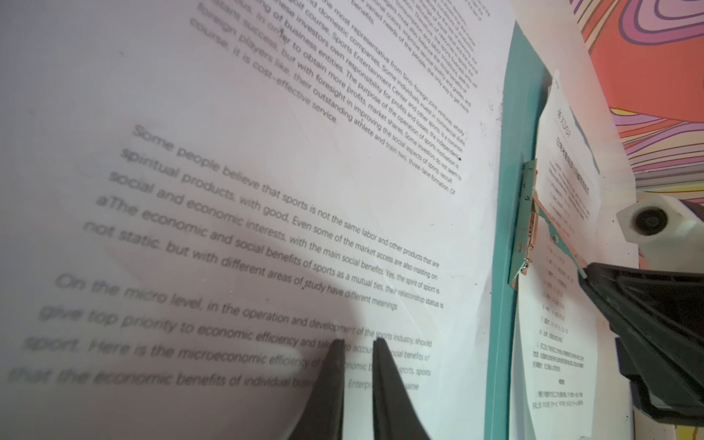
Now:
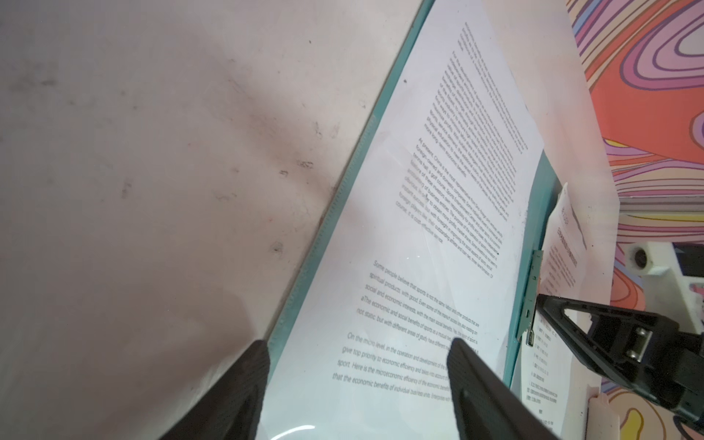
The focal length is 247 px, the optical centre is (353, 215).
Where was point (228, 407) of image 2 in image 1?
on the gripper
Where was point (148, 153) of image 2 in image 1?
out of view
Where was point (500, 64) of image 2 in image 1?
out of view
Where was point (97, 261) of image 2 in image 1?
out of view
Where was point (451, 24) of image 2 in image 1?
out of view
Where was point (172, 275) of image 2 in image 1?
out of view
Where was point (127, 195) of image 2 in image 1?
out of view
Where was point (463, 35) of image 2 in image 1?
out of view
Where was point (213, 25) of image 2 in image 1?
out of view
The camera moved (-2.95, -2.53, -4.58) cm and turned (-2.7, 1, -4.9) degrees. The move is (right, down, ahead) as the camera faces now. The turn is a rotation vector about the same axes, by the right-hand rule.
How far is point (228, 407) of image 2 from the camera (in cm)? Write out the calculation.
Match in image 1: it moves with the camera, so can't triangulate
Estimated depth ≈ 6.7 cm
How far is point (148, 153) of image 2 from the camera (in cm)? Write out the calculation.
Match in image 1: out of view, so can't triangulate
Estimated depth ≈ 8.2 cm
